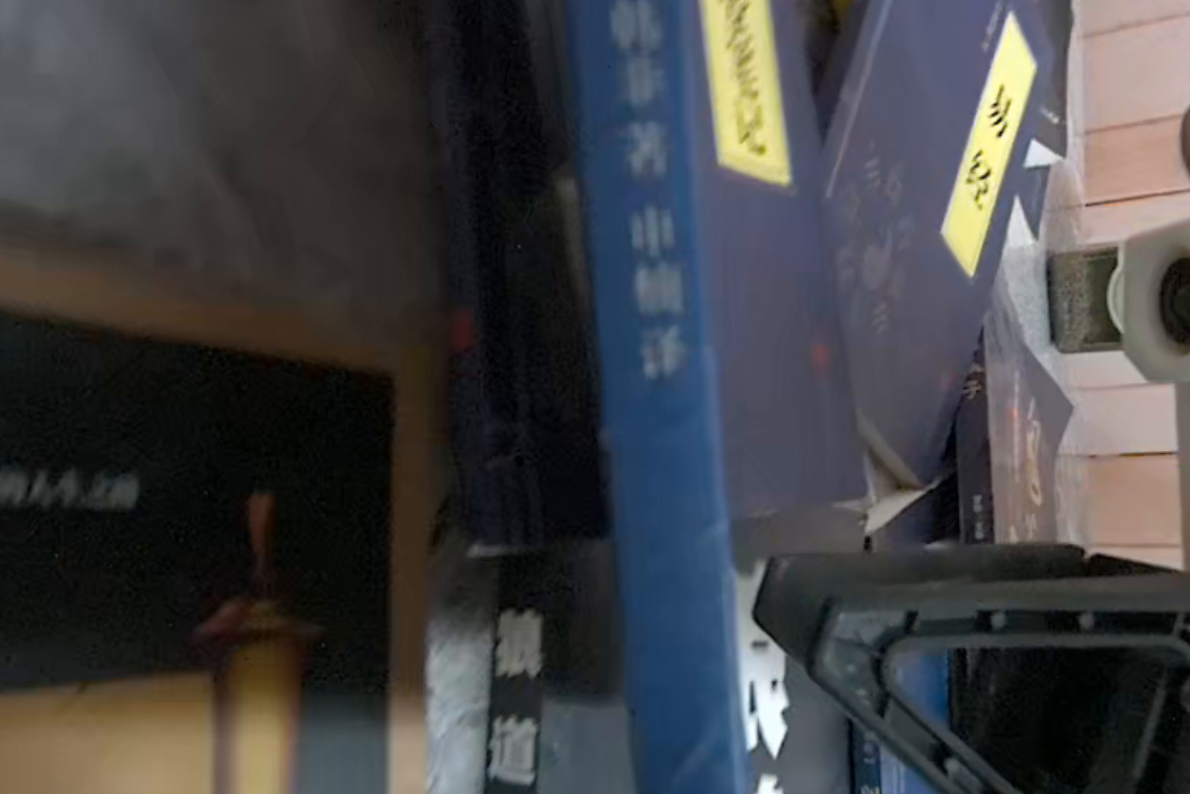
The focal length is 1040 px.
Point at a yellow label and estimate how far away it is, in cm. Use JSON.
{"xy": [1000, 112], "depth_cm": 39.7}
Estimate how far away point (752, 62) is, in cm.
25.5
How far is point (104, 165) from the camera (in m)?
0.130
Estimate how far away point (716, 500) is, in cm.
6.7
